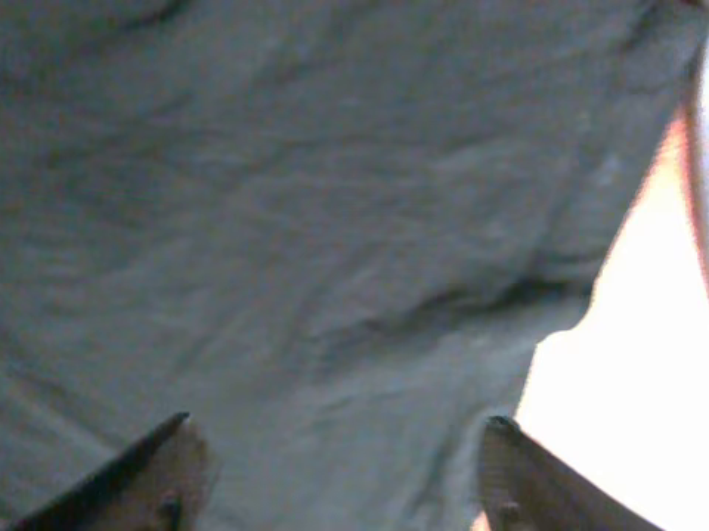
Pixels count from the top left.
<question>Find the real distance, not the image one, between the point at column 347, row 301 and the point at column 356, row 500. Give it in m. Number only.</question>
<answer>0.109</answer>
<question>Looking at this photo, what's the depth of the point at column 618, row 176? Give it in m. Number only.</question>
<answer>0.230</answer>
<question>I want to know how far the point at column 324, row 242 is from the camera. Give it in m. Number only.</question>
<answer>0.234</answer>
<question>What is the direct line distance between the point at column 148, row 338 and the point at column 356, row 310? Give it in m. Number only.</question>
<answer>0.107</answer>
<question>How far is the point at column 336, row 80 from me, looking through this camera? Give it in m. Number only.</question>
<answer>0.222</answer>
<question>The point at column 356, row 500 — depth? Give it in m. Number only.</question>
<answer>0.255</answer>
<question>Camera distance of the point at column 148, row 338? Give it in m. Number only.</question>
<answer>0.240</answer>
